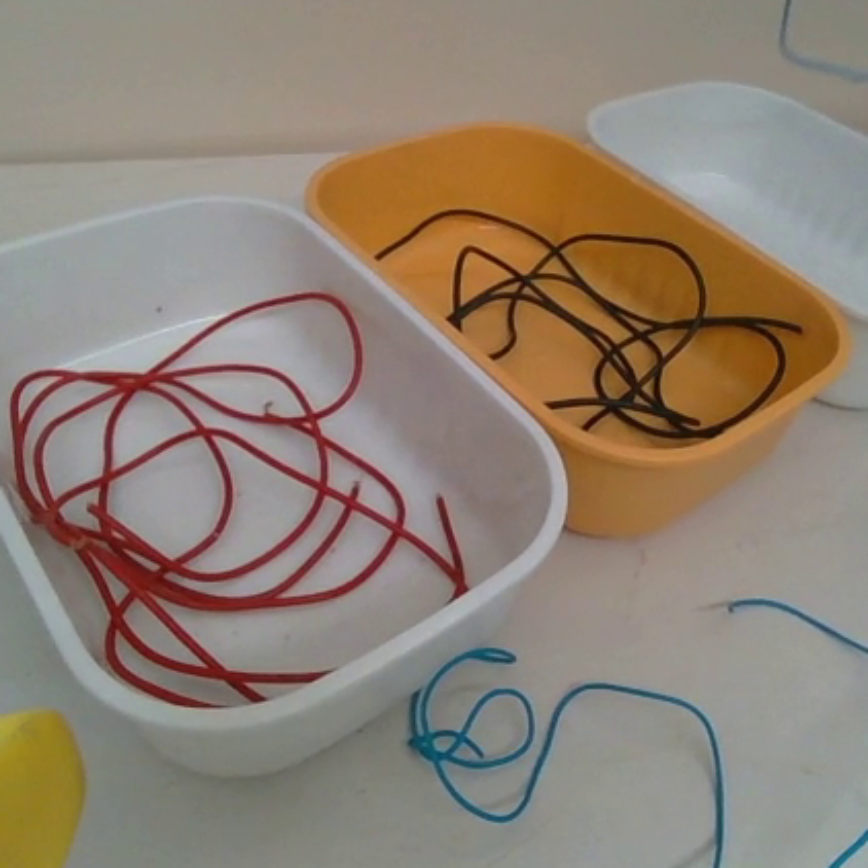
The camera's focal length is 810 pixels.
Query: 0.39m wide hole, the rounded white plastic tray @ (110, 291) pass or not
Result: yes
Query: What's the distance from my viewpoint to the orange plastic tub @ (535, 177)?
Result: 0.457m
